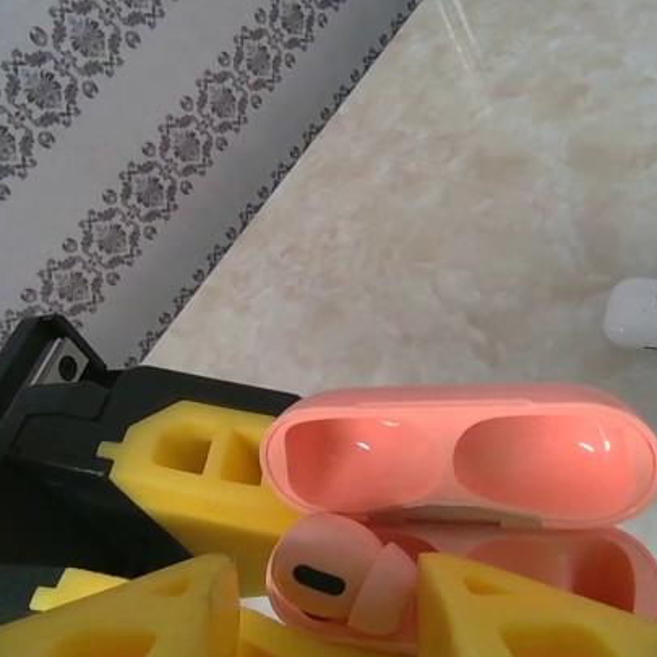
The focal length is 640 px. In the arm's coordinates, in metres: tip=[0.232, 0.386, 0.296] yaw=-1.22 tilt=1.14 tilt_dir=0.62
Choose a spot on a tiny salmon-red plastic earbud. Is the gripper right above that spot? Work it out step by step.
Tiny salmon-red plastic earbud: pixel (333, 568)
Spot straight below the gripper: (329, 585)
Gap right in the image ≈ 0.001 m
Gap up in the image ≈ 0.002 m
Image right, in the arm's axes = (cos(yaw), sin(yaw)) = (cos(-1.22), sin(-1.22)) = (0.344, -0.939)
Image up, in the arm's axes = (-sin(yaw), cos(yaw)) = (0.939, 0.344)
Move = gap right × image right + gap up × image up = 0.001 × (0.344, -0.939) + 0.002 × (0.939, 0.344) = (0.002, 0.000) m
New position = tip + move = (0.232, 0.386) + (0.002, 0.000) = (0.234, 0.386) m
Distance to move = √(0.002² + 0.000²) = 0.002 m
Lined up (within 0.02 m)? 0.002 < 0.02, so yes
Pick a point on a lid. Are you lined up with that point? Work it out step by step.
Lid: pixel (549, 455)
Spot straight below the gripper: (329, 585)
Gap right in the image ≈ 0.032 m
Gap up in the image ≈ 0.016 m
Image right, in the arm's axes = (cos(yaw), sin(yaw)) = (cos(-1.22), sin(-1.22)) = (0.344, -0.939)
Image up, in the arm's axes = (-sin(yaw), cos(yaw)) = (0.939, 0.344)
Move = gap right × image right + gap up × image up = 0.032 × (0.344, -0.939) + 0.016 × (0.939, 0.344) = (0.026, -0.025) m
New position = tip + move = (0.232, 0.386) + (0.026, -0.025) = (0.258, 0.361) m
Distance to move = √(0.026² + (-0.025)²) = 0.036 m
Lined up (within 0.02 m)? 0.036 ≥ 0.02, so no
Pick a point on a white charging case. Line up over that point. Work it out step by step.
White charging case: pixel (654, 313)
Spot straight below the gripper: (329, 585)
Gap right in the image ≈ 0.069 m
Gap up in the image ≈ 0.200 m
Image right, in the arm's axes = (cos(yaw), sin(yaw)) = (cos(-1.22), sin(-1.22)) = (0.344, -0.939)
Image up, in the arm's axes = (-sin(yaw), cos(yaw)) = (0.939, 0.344)
Move = gap right × image right + gap up × image up = 0.069 × (0.344, -0.939) + 0.200 × (0.939, 0.344) = (0.212, 0.004) m
New position = tip + move = (0.232, 0.386) + (0.212, 0.004) = (0.444, 0.390) m
Distance to move = √(0.212² + 0.004²) = 0.212 m
Already lined up (within 0.02 m)? 0.212 ≥ 0.02, so no
